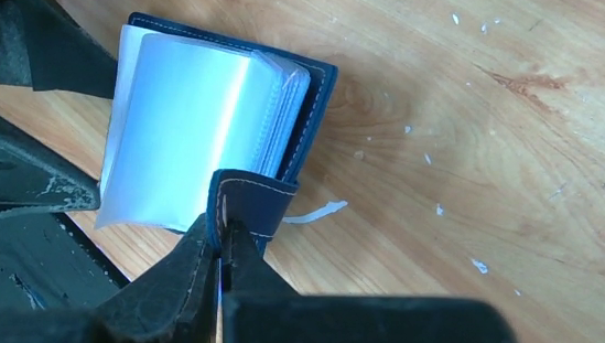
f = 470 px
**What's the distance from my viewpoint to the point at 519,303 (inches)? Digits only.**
7.6

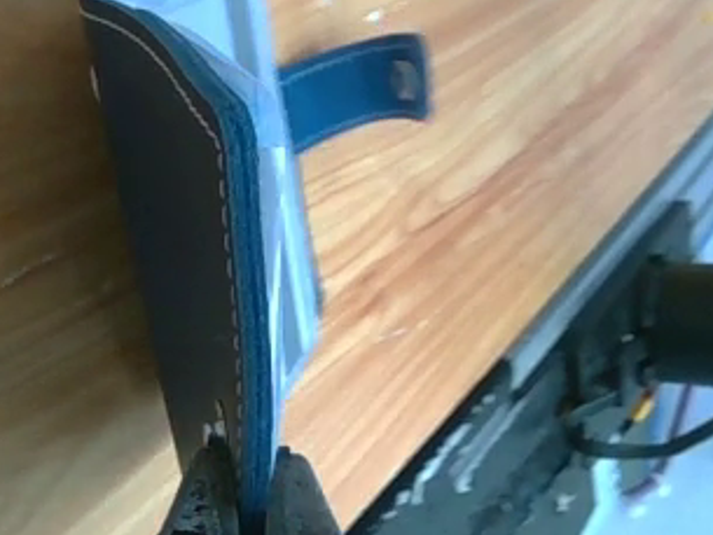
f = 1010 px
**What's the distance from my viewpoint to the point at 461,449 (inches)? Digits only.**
14.4

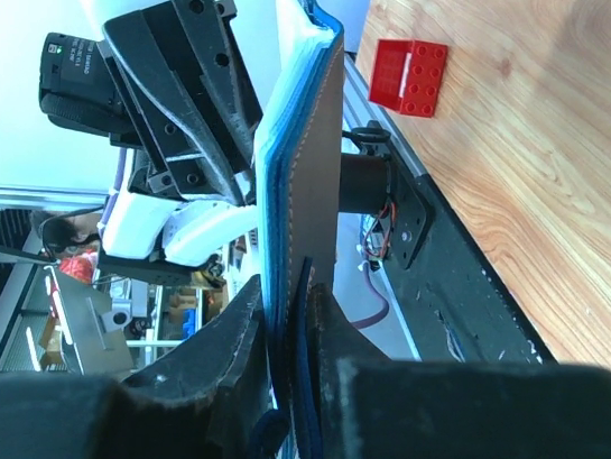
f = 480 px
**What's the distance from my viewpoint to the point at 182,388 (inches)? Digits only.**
2.7

